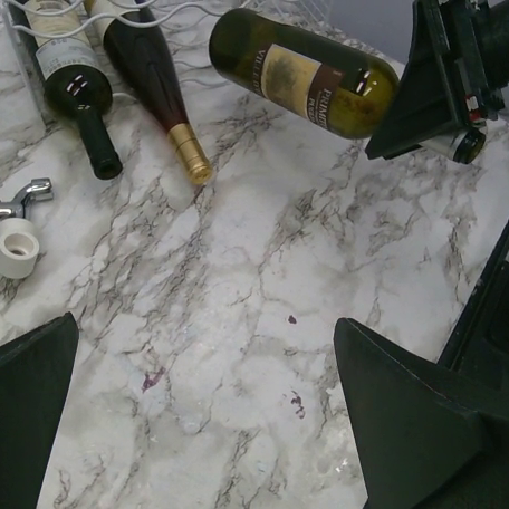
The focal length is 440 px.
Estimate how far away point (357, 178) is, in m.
0.53
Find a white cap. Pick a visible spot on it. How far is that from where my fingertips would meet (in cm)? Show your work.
Where the fingertips would meet: at (204, 328), depth ~ 14.9 cm
White cap: at (16, 240), depth ~ 39.3 cm
Ahead = object depth - fingertip depth = 39.3 - 14.9 = 24.4 cm
Right of the fingertips ~ -18.2 cm
Down from the fingertips ~ -4.8 cm
Straight-line distance = sqrt(ahead**2 + right**2 + down**2) = sqrt(24.4**2 + (-18.2)**2 + (-4.8)**2) = 30.8 cm
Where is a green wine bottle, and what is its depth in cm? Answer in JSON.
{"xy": [328, 83], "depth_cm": 38.5}
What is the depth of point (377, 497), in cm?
11.0
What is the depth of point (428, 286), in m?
0.47
